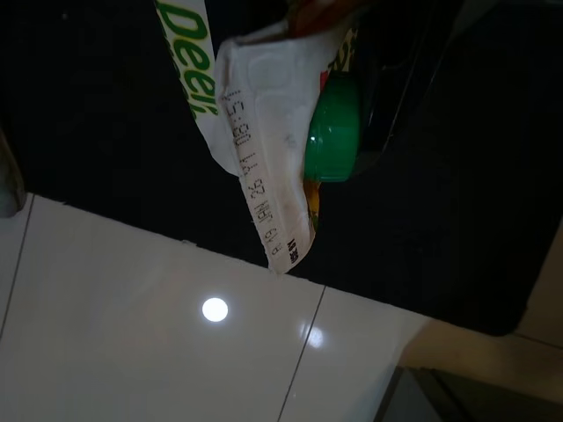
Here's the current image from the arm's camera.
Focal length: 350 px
Find the green cap and give the pixel.
<334, 128>
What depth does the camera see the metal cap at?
no metal cap in view
